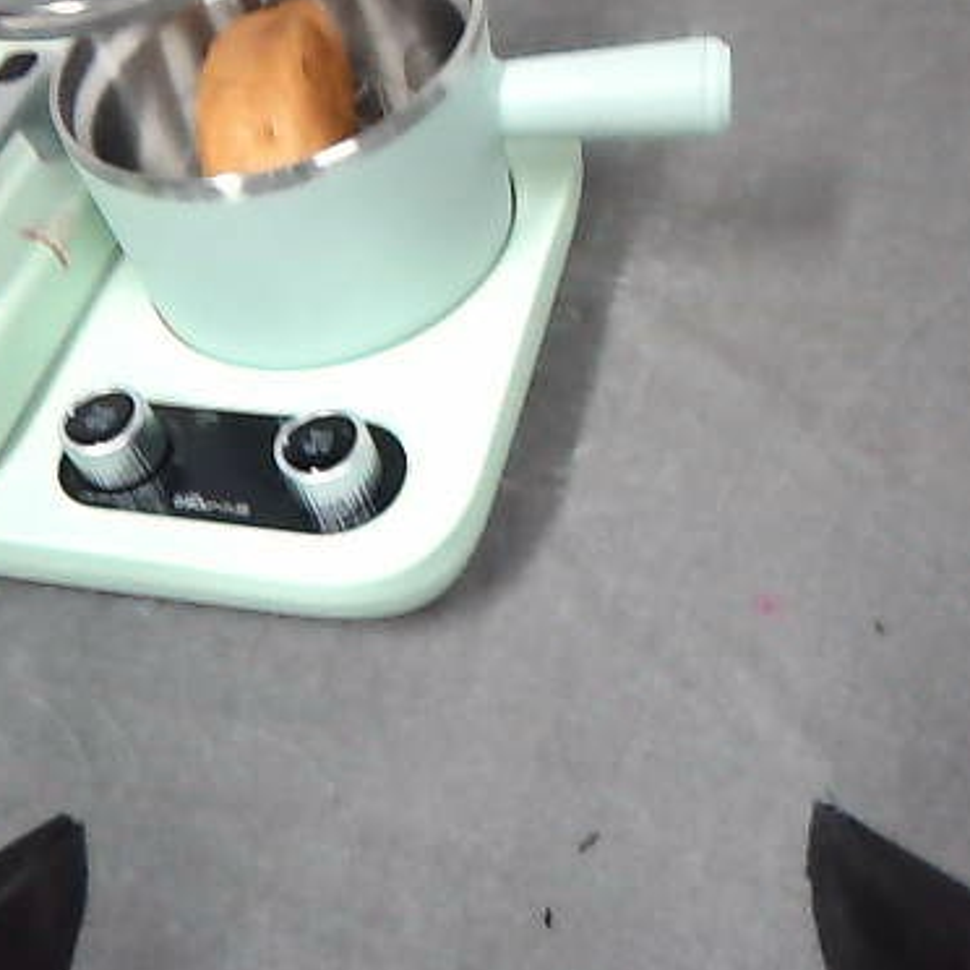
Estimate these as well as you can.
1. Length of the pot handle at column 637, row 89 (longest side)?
Approximately 0.077 m.
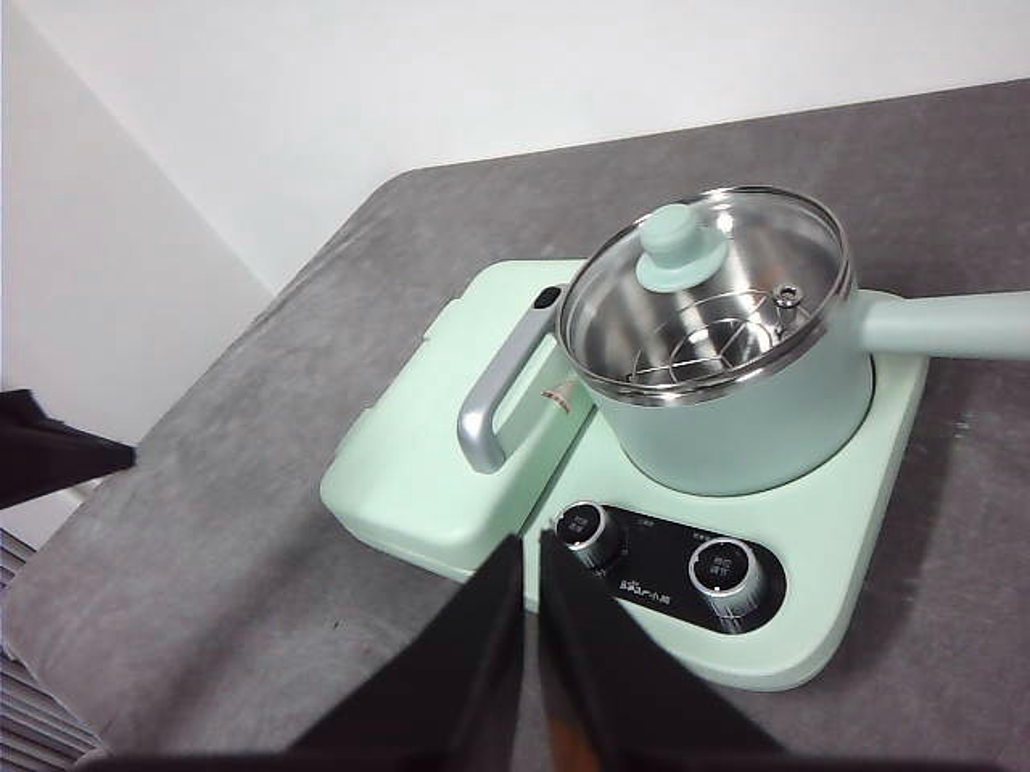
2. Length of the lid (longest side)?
Approximately 0.152 m.
